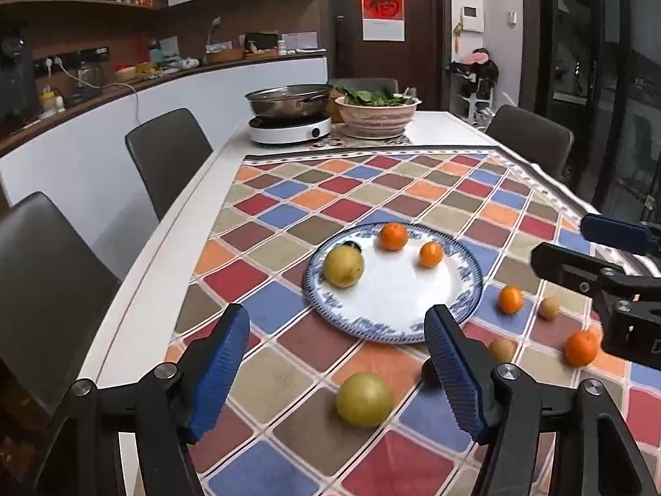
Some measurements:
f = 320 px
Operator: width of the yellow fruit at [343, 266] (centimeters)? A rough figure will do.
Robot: Roughly 5 cm.
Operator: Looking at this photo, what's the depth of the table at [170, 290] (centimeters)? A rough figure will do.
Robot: Roughly 38 cm.
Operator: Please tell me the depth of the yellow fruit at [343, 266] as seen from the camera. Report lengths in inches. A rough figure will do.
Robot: Roughly 14 in.
